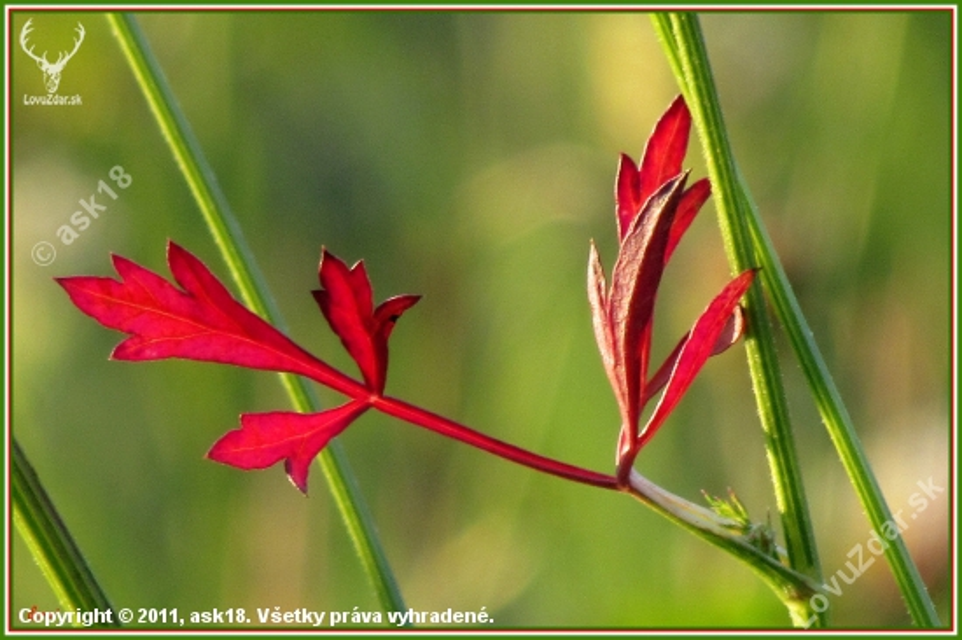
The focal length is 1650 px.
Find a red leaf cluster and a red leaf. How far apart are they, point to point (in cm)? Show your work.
Red leaf cluster: at (368, 329), depth ≈ 17.2 cm
Red leaf: at (189, 320), depth ≈ 16.8 cm
Difference across the image ≈ 1.8 cm
Depth difference = 17.2 - 16.8 = 0.4 cm
Distance = sqrt(difference across the image^2 + depth difference^2) = sqrt(1.8^2 + 0.4^2) = 1.8 cm
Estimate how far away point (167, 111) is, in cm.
17.7
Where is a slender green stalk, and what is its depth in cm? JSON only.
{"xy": [779, 292], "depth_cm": 16.2}
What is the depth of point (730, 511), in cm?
16.6
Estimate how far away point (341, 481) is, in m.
0.182
